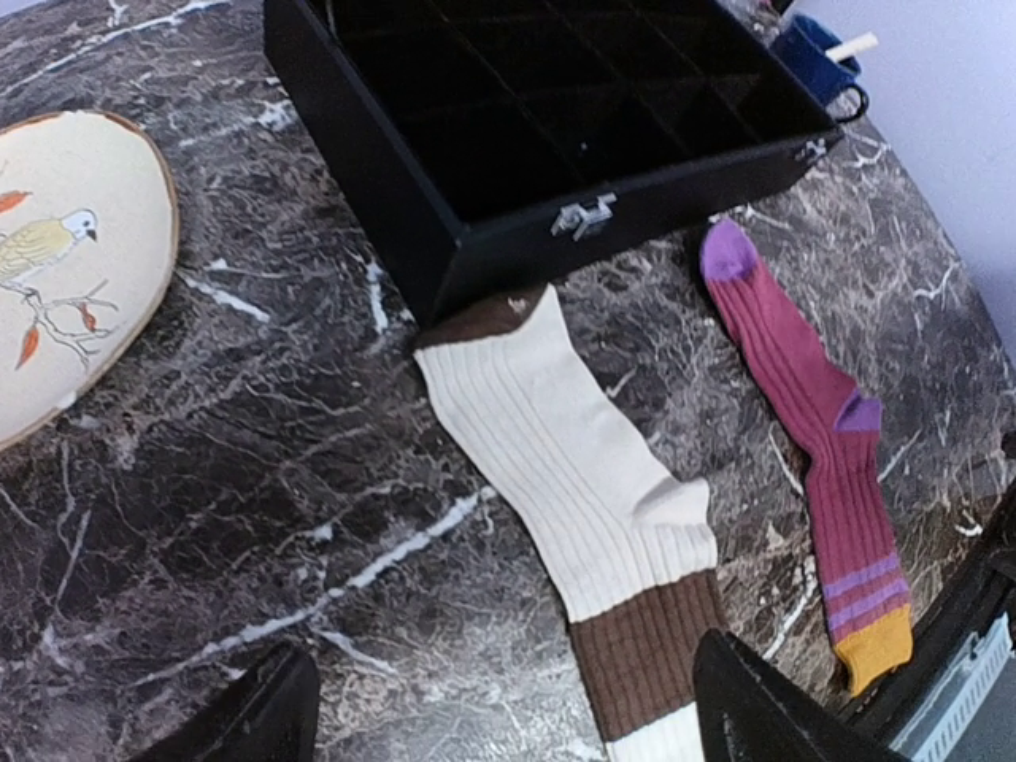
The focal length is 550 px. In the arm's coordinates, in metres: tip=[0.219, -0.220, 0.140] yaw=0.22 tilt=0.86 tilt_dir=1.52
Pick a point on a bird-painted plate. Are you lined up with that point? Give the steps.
Bird-painted plate: at (89, 223)
Where the gripper would land if lowered vertically: (409, 631)
Gap right in the image: about -0.180 m
Gap up in the image: about 0.176 m
Image right, in the arm's axes = (cos(yaw), sin(yaw)) = (cos(0.22), sin(0.22)) = (0.976, 0.218)
Image up, in the arm's axes = (-sin(yaw), cos(yaw)) = (-0.218, 0.976)
Move = gap right * image right + gap up * image up = -0.180 * (0.976, 0.218) + 0.176 * (-0.218, 0.976) = (-0.214, 0.133) m
Target = tip + move = (0.219, -0.220) + (-0.214, 0.133) = (0.005, -0.087) m
Distance to move = sqrt((-0.214)^2 + 0.133^2) = 0.252 m
Lined up (within 0.02 m)? 0.252 >= 0.02, so no
